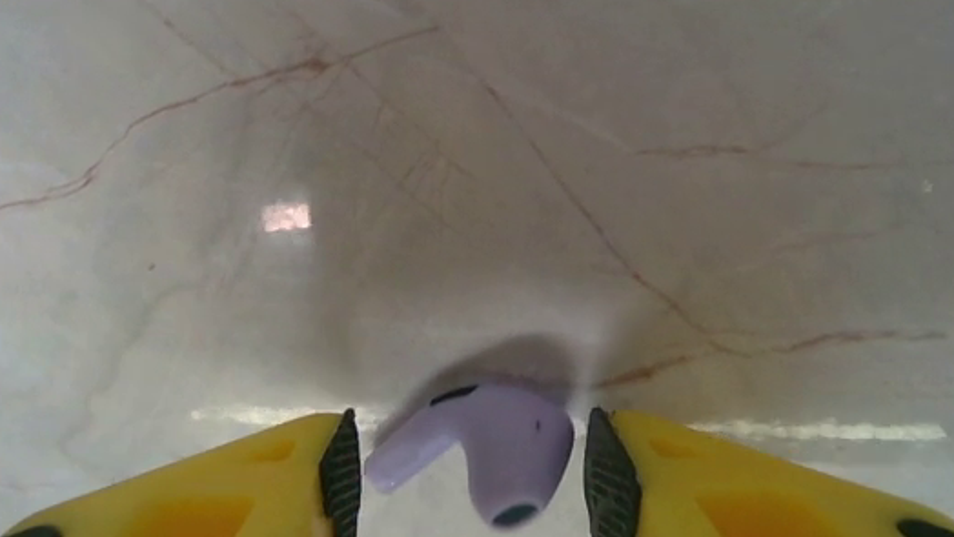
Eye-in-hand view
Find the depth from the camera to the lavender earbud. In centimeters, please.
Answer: 8.9
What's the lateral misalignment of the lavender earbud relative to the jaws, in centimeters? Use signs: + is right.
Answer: +0.5
